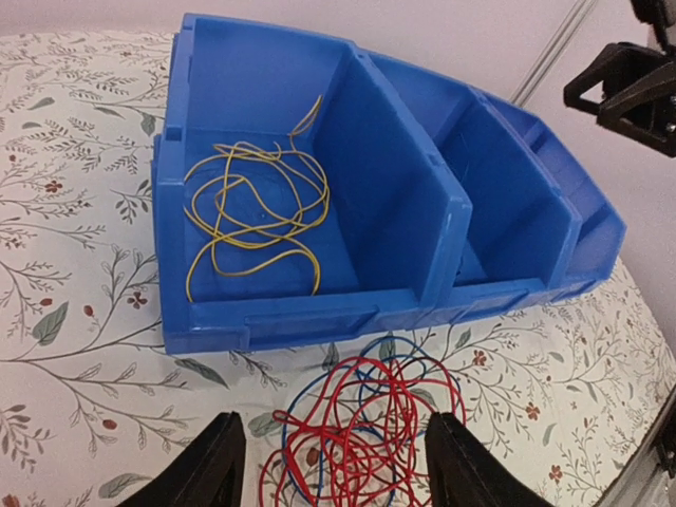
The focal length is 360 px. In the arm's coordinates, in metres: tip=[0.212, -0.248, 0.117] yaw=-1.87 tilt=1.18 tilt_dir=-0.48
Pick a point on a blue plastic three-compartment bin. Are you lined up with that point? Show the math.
Blue plastic three-compartment bin: at (466, 217)
Where the gripper would land if lowered vertically: (257, 462)
Offset right in the image ~ 0.081 m
Offset up in the image ~ 0.118 m
Image right, in the arm's axes = (cos(yaw), sin(yaw)) = (cos(-1.87), sin(-1.87)) = (-0.295, -0.956)
Image up, in the arm's axes = (-sin(yaw), cos(yaw)) = (0.956, -0.295)
Move = offset right * image right + offset up * image up = 0.081 * (-0.295, -0.956) + 0.118 * (0.956, -0.295) = (0.089, -0.112) m
New position = tip + move = (0.212, -0.248) + (0.089, -0.112) = (0.301, -0.360) m
Length of the move = sqrt(0.089**2 + (-0.112)**2) = 0.143 m
Lined up (within 0.02 m)? 0.143 >= 0.02, so no
